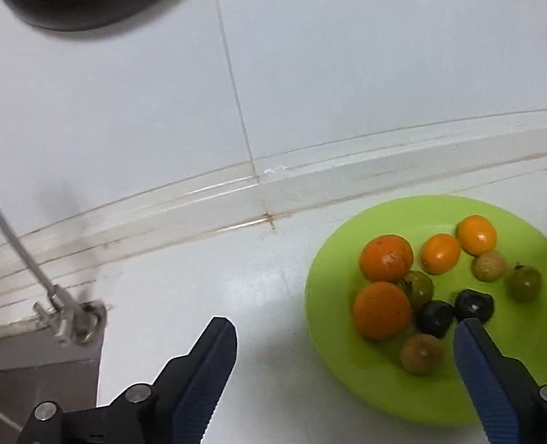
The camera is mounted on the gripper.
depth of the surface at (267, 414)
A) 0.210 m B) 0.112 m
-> A) 0.210 m
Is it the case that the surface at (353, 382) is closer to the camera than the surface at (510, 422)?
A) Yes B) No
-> B) No
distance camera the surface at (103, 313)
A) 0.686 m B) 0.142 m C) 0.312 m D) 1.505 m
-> C) 0.312 m
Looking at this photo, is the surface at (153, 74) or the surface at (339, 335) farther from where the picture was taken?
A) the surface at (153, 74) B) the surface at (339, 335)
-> A) the surface at (153, 74)
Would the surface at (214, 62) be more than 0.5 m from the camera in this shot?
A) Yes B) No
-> B) No
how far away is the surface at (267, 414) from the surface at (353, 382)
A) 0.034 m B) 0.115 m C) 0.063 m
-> C) 0.063 m
